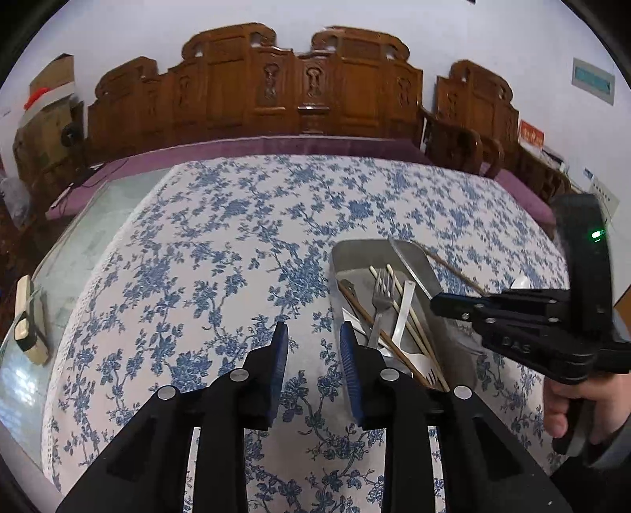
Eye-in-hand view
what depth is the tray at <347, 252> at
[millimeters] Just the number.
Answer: 307
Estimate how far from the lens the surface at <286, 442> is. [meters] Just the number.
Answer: 0.175
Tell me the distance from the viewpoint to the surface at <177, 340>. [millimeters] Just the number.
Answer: 241
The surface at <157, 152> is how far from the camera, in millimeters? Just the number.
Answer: 1044
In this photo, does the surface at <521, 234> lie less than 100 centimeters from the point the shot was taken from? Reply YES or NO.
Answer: YES
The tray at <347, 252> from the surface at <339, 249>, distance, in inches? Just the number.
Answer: 0.6
